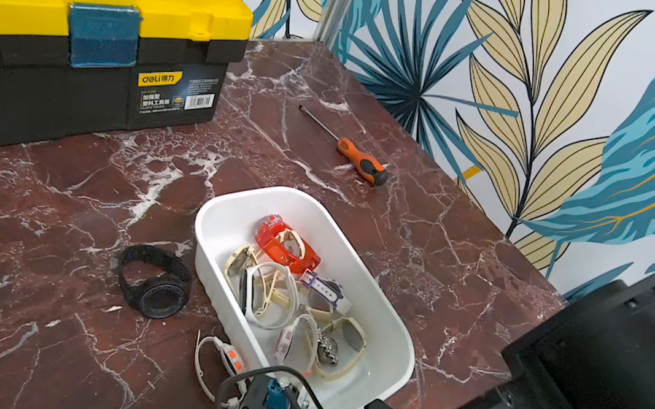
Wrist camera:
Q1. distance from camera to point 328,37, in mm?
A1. 992

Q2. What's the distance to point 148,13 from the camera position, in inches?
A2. 16.8

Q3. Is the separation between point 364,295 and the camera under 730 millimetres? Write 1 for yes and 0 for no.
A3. 1

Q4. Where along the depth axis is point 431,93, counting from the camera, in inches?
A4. 34.0

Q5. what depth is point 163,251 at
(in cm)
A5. 40.8

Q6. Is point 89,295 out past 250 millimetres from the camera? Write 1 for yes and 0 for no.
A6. 1

